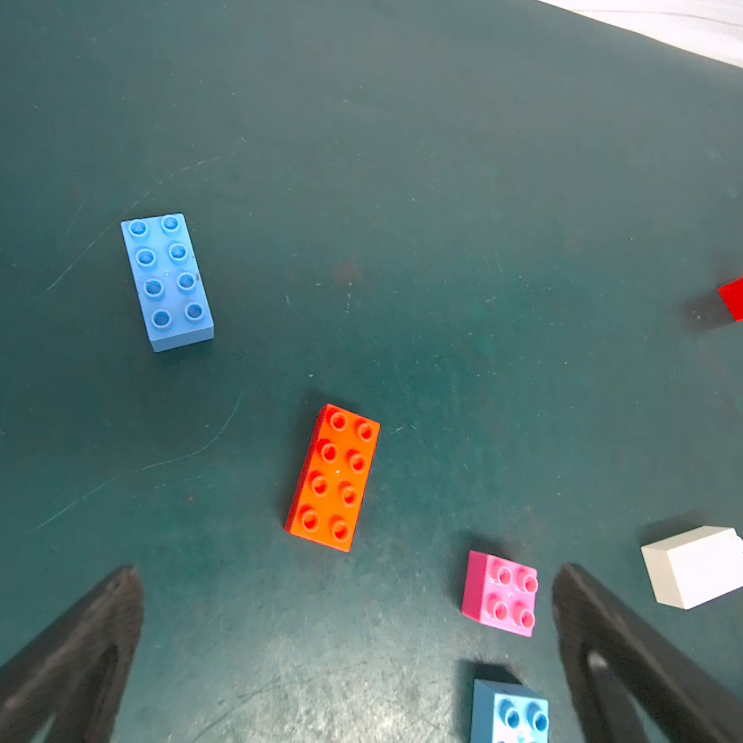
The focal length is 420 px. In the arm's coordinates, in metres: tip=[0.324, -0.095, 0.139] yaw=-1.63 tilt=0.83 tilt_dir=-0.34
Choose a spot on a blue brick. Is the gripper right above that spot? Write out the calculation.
Blue brick: at (176, 313)
Spot straight below the gripper: (274, 550)
Offset right in the image ≈ -0.057 m
Offset up in the image ≈ 0.107 m
Image right, in the arm's axes = (cos(yaw), sin(yaw)) = (cos(-1.63), sin(-1.63)) = (-0.059, -0.998)
Image up, in the arm's axes = (-sin(yaw), cos(yaw)) = (0.998, -0.059)
Move = offset right * image right + offset up * image up = -0.057 * (-0.059, -0.998) + 0.107 * (0.998, -0.059) = (0.110, 0.051) m
New position = tip + move = (0.324, -0.095) + (0.110, 0.051) = (0.434, -0.044) m
Distance to move = sqrt(0.110^2 + 0.051^2) = 0.121 m
Lined up (within 0.02 m)? 0.121 >= 0.02, so no
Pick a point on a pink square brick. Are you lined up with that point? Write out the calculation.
Pink square brick: at (503, 584)
Spot straight below the gripper: (274, 550)
Offset right in the image ≈ 0.117 m
Offset up in the image ≈ -0.016 m
Image right, in the arm's axes = (cos(yaw), sin(yaw)) = (cos(-1.63), sin(-1.63)) = (-0.059, -0.998)
Image up, in the arm's axes = (-sin(yaw), cos(yaw)) = (0.998, -0.059)
Move = offset right * image right + offset up * image up = 0.117 * (-0.059, -0.998) + (-0.016) * (0.998, -0.059) = (-0.023, -0.116) m
New position = tip + move = (0.324, -0.095) + (-0.023, -0.116) = (0.301, -0.211) m
Distance to move = sqrt((-0.023)^2 + (-0.116)^2) = 0.118 m
Lined up (within 0.02 m)? 0.118 >= 0.02, so no
